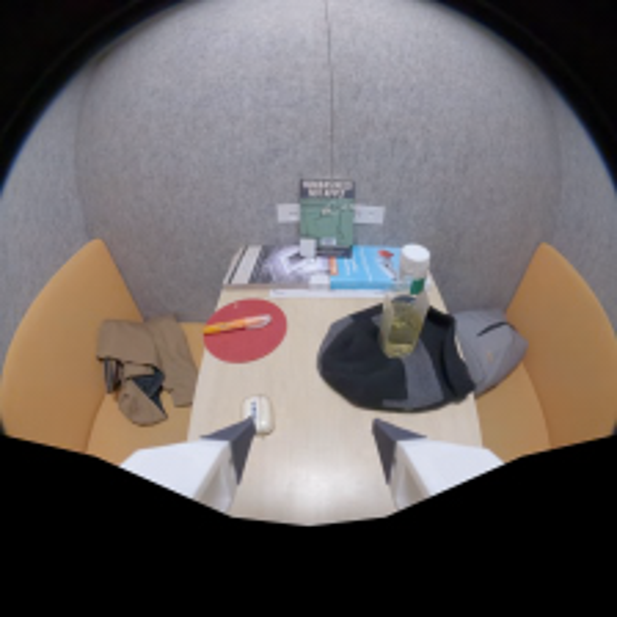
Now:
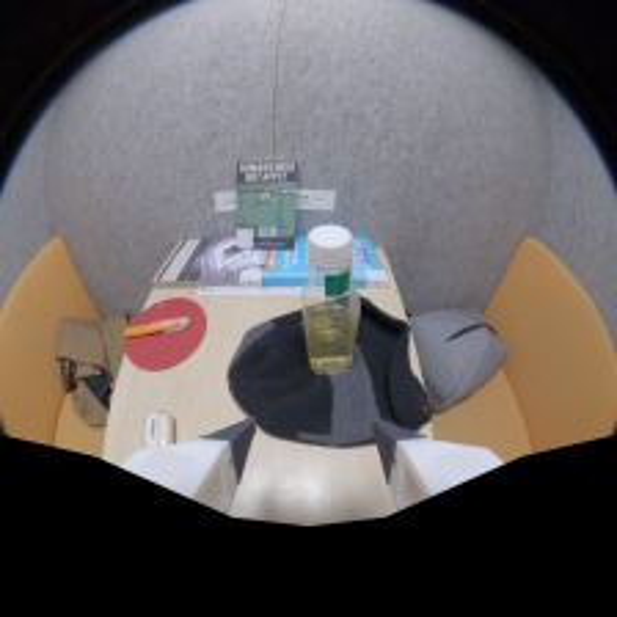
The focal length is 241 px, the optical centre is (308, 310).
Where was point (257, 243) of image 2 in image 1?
[319, 252]
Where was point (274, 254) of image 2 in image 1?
[335, 262]
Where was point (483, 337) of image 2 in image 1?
[506, 333]
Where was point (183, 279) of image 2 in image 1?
[254, 282]
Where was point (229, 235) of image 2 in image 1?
[291, 243]
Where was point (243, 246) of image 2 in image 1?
[306, 254]
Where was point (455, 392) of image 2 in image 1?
[485, 380]
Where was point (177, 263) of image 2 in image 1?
[245, 267]
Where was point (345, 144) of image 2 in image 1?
[392, 166]
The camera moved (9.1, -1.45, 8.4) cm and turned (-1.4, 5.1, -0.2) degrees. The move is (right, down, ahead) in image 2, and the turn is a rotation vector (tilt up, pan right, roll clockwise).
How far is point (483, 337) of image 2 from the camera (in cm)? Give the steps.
Same point in image 1: (506, 333)
Lens distortion: too large to triangulate
Estimated depth ≈ 55.1 cm
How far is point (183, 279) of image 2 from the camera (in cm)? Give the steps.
Same point in image 1: (254, 282)
Lens distortion: too large to triangulate
Estimated depth ≈ 46.2 cm
